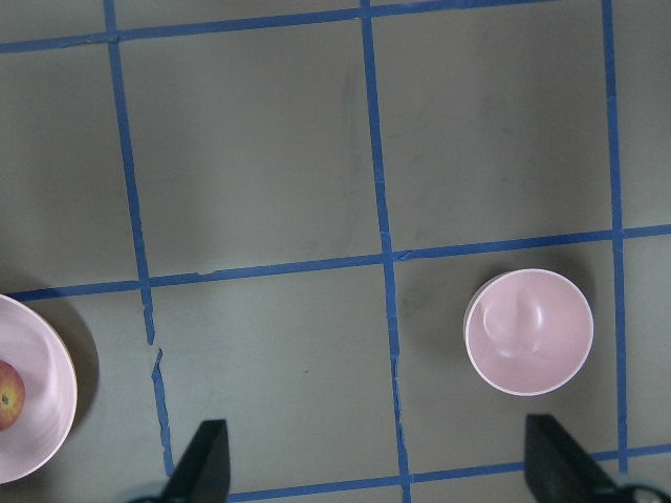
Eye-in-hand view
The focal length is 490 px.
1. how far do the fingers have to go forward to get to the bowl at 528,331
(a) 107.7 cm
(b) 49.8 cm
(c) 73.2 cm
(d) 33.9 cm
(d)
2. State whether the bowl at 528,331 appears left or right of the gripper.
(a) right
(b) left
(a)
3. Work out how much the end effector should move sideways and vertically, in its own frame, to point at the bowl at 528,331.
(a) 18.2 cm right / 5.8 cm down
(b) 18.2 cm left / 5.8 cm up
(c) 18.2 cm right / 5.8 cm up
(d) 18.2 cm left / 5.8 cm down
(a)
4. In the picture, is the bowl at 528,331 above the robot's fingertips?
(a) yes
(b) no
(a)
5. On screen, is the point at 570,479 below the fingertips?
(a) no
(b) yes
(b)
